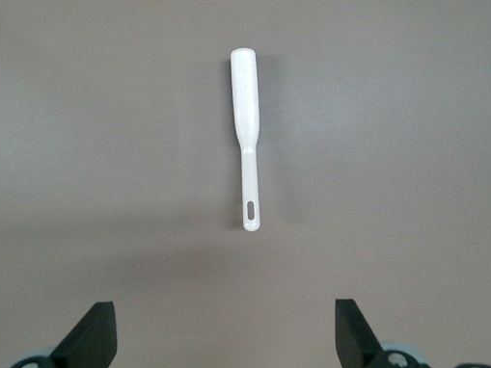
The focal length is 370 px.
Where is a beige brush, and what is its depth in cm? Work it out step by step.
Position in the image: (246, 131)
Edges: (242, 48), (254, 231)
Size in the image = sqrt((254 - 242)^2 + (231 - 48)^2) = 183 px
Physical size: about 27.3 cm
Depth = focal length * physical size / size in the image = 370 * 27.3 / 183 = 55.2 cm
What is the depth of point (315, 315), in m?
0.635
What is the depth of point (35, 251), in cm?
63.1
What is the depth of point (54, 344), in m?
0.640
